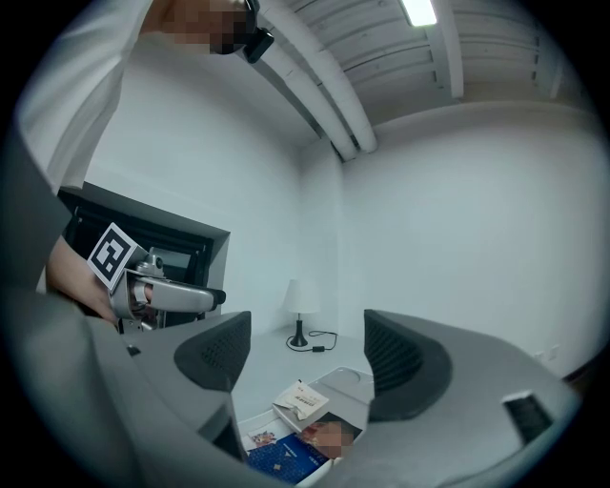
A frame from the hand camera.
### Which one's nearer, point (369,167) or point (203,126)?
point (203,126)

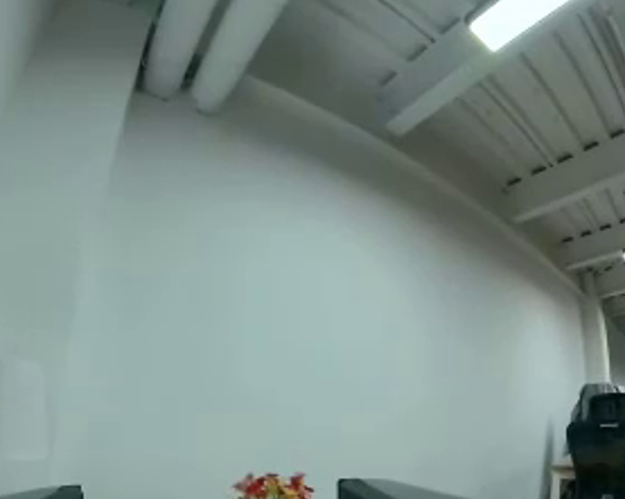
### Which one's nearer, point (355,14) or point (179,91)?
point (179,91)

